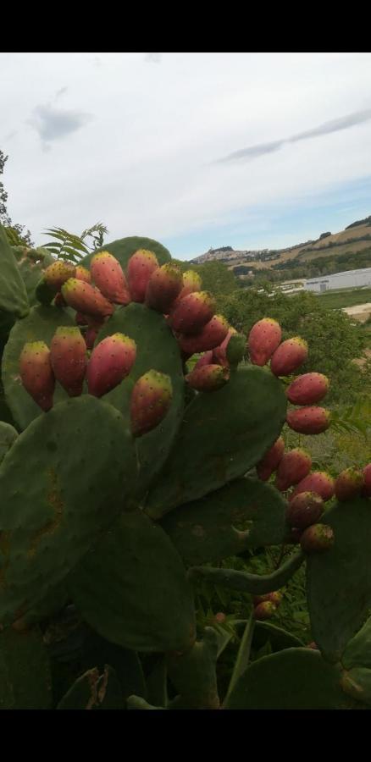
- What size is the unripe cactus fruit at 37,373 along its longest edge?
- 7.5 cm.
